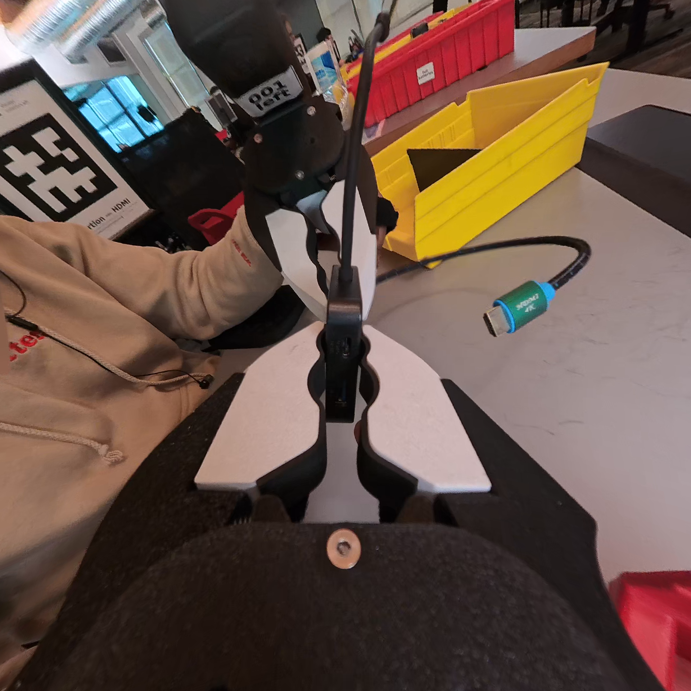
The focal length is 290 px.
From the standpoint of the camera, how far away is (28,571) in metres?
0.26

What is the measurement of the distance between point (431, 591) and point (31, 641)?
447mm

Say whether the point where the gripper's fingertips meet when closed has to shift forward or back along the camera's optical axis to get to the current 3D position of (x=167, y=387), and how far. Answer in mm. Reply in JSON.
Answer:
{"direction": "forward", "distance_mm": 260}

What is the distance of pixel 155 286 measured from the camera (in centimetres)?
40.4

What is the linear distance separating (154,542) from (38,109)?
2.954 ft

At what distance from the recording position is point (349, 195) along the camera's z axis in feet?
0.39

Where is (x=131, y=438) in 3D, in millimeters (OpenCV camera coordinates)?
(-248, 108, 335)

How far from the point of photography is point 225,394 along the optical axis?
0.283ft

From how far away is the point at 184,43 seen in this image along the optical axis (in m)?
0.12

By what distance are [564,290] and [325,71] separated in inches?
54.80

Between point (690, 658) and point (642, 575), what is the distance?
0.06m

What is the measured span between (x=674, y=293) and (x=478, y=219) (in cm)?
20.6

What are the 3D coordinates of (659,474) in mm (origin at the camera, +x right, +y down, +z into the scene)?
(186, 76, 172)

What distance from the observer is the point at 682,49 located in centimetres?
196.6

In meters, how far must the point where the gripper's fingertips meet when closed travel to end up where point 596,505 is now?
0.19

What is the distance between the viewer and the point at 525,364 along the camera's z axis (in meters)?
0.25

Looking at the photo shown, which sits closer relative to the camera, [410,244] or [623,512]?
[623,512]

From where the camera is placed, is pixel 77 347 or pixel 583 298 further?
pixel 77 347

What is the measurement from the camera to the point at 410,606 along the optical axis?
0.142ft

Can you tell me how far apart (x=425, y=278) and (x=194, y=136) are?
1210mm

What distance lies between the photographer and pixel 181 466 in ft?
0.22

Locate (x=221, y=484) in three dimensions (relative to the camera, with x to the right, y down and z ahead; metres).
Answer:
(-0.027, 0.030, 0.063)

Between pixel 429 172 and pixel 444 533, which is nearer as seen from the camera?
pixel 444 533

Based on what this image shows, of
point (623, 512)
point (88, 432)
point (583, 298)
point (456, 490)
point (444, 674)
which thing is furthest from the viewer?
point (88, 432)

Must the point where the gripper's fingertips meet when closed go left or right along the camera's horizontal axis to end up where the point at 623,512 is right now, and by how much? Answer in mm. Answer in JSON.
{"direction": "right", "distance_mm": 162}

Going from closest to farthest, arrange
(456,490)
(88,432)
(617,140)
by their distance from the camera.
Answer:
(456,490) → (88,432) → (617,140)

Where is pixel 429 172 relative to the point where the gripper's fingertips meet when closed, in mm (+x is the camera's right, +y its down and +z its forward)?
(136, -272, 325)
